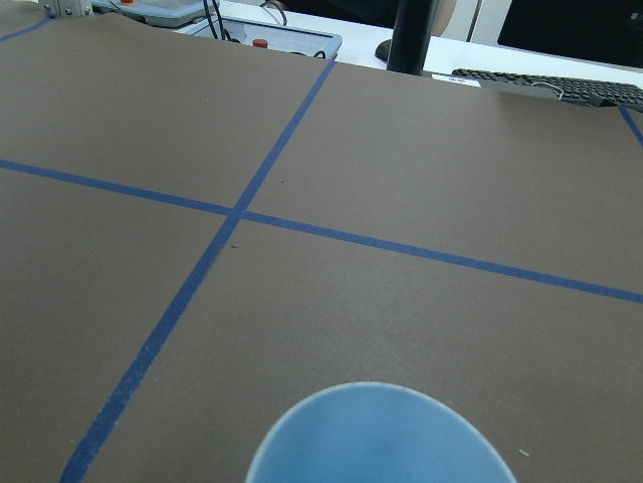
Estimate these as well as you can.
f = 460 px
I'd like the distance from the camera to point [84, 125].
43.6 cm, roughly.
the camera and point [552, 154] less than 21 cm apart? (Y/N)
N.
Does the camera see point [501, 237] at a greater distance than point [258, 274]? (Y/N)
Y.
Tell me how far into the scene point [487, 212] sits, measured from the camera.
39.3 cm from the camera.
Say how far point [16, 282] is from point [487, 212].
Roughly 34.7 cm in a straight line.
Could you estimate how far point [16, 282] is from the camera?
It's about 27.8 cm away.
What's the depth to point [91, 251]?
The camera is 30.5 cm from point [91, 251].
